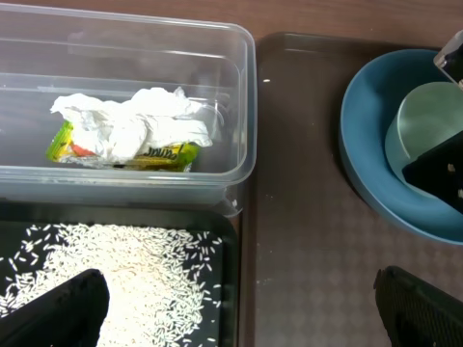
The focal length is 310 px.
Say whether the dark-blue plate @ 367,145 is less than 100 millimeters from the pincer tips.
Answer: no
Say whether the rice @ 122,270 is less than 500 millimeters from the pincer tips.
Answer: yes
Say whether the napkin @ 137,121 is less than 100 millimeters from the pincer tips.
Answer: no
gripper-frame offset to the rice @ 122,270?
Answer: 101 millimeters left / 120 millimeters down / 133 millimeters forward
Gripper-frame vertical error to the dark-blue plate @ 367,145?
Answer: 44 millimeters down
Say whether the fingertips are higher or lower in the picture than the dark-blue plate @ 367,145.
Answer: lower
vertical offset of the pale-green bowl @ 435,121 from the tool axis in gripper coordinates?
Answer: 21 millimeters down
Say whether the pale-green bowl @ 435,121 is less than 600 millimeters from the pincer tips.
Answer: yes
